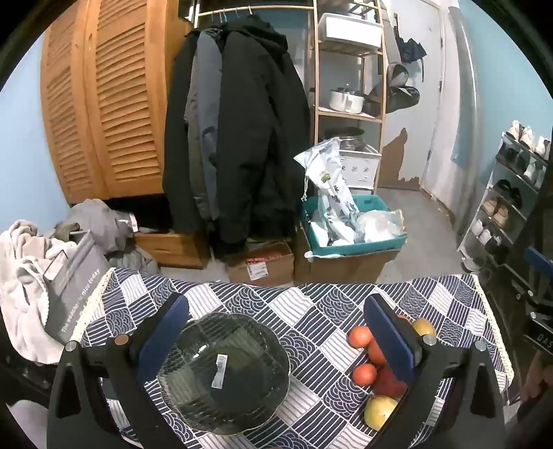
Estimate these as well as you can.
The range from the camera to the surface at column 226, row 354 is 36.2 cm.
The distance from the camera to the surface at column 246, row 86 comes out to 47.4 cm.
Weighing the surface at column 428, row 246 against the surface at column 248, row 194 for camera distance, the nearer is the surface at column 248, row 194.
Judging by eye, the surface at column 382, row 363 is 30.1 cm from the camera.
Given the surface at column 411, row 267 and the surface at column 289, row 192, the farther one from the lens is the surface at column 411, row 267.
